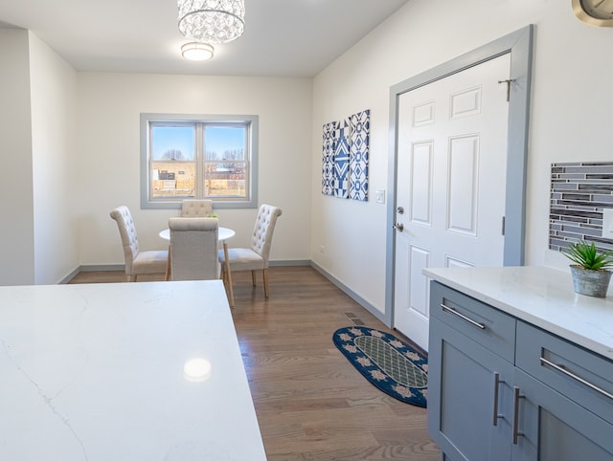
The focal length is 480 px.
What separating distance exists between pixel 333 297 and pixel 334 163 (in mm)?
1521

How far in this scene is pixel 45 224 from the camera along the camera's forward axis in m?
4.71

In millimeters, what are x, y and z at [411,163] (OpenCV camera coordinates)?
(762, -491, 3467)

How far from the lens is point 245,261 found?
4.70m

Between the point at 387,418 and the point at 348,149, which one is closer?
the point at 387,418

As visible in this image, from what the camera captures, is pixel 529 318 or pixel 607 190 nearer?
pixel 529 318

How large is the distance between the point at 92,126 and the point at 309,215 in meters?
2.95

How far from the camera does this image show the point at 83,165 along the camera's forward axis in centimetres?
588

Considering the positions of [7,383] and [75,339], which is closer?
[7,383]

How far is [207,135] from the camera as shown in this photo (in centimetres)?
629

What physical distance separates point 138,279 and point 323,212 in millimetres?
2301

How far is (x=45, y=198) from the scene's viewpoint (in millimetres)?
4707

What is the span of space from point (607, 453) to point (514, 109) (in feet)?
5.50

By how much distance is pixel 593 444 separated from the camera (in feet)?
3.77

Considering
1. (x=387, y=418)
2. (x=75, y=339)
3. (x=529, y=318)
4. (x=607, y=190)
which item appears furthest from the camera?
(x=387, y=418)

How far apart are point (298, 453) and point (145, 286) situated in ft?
3.53

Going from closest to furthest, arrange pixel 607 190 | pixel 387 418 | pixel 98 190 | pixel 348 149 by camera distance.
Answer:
pixel 607 190 → pixel 387 418 → pixel 348 149 → pixel 98 190

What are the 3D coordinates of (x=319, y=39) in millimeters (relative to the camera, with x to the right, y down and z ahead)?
(123, -1815, 4531)

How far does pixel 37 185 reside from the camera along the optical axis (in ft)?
14.7

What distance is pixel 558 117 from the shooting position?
2061 mm

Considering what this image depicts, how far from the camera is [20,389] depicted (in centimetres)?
80

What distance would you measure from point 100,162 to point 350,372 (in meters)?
4.44

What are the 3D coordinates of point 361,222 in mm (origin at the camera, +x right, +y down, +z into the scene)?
(524, -77, 4539)
